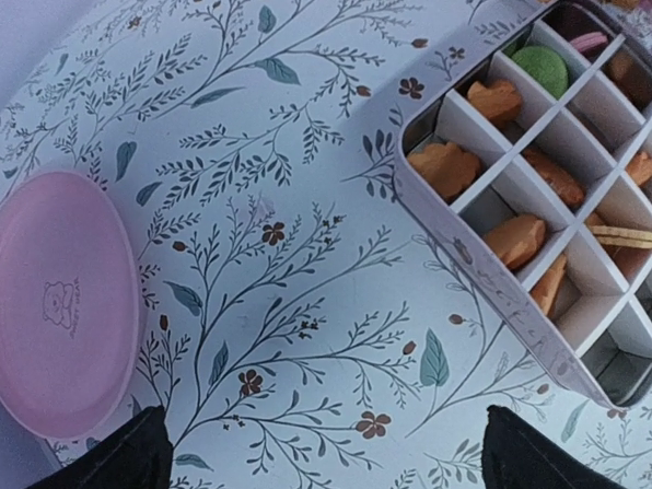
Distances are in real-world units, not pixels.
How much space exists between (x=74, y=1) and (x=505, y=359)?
0.504 m

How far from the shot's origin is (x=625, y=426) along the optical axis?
16.9cm

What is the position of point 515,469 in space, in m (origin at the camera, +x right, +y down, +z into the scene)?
(0.046, 0.055, 0.072)

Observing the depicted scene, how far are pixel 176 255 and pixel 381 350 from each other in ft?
0.457

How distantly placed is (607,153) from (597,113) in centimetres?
5.3

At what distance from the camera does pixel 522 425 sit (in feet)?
0.255

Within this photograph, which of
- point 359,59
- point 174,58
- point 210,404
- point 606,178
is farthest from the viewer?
point 174,58

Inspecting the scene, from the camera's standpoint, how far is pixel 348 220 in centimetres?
21.5

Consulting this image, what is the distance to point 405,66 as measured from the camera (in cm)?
22.5

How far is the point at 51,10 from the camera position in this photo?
0.873 ft

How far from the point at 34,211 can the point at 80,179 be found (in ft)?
0.222

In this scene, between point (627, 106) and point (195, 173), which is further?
point (195, 173)

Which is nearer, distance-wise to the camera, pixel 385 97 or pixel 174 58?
pixel 385 97

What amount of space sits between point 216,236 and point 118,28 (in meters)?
0.238

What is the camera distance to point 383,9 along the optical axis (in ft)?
0.769

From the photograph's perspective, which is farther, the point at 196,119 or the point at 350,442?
the point at 196,119

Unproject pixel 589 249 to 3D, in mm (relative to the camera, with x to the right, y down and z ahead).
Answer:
(125, 3, 148)

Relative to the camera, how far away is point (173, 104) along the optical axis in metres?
0.245

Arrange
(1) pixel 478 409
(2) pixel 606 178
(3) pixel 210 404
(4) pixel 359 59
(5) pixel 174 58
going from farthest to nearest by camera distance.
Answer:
(5) pixel 174 58 > (4) pixel 359 59 > (3) pixel 210 404 > (1) pixel 478 409 > (2) pixel 606 178

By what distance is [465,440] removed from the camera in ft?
0.610

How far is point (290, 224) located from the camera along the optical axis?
0.719 ft

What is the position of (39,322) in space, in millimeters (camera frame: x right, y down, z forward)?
(-226, 61, 231)

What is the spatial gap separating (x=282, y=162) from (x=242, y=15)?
0.448 ft
